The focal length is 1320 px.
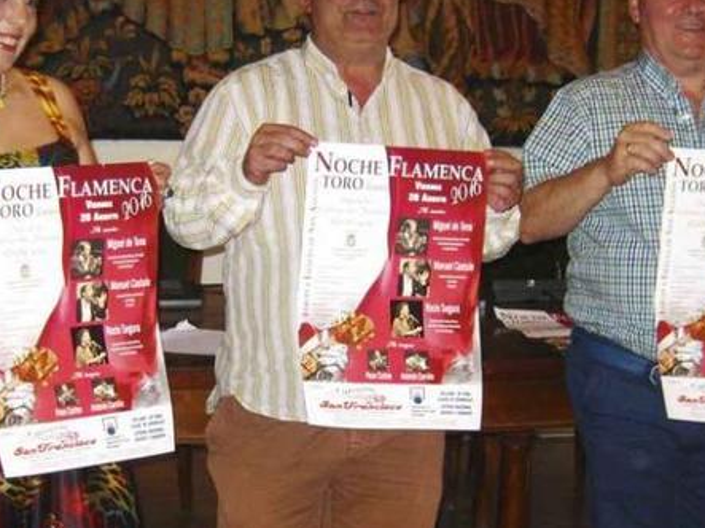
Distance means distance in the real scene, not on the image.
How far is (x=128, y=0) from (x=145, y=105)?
0.41 meters

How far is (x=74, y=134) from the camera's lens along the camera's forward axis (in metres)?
2.16

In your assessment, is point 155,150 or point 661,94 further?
point 155,150

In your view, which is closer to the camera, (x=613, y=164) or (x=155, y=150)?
(x=613, y=164)

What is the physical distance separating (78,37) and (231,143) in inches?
119

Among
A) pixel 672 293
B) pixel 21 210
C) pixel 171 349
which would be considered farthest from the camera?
pixel 171 349

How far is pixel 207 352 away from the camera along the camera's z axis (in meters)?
2.90

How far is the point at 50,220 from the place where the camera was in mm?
1952

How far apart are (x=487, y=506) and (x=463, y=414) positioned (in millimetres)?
2141

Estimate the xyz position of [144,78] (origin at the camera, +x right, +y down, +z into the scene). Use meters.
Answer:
(-0.82, -0.72, 5.15)

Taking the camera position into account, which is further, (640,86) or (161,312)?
(161,312)

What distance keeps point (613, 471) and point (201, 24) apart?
10.6ft

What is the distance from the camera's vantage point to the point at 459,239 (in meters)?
2.17

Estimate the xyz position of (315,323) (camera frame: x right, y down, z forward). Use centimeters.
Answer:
(-6, 10, 214)

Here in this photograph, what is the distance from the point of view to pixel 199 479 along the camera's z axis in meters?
5.05

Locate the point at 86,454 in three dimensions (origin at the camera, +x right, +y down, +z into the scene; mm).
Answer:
(-409, 293, 2005)

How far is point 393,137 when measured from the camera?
227cm

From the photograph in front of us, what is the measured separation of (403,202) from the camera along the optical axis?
7.00ft

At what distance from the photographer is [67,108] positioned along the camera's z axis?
219 cm

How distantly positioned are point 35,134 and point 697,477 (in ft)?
4.40

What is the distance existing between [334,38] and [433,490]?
2.63ft

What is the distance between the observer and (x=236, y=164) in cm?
221

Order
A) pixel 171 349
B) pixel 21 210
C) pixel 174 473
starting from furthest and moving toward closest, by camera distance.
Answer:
pixel 174 473 → pixel 171 349 → pixel 21 210
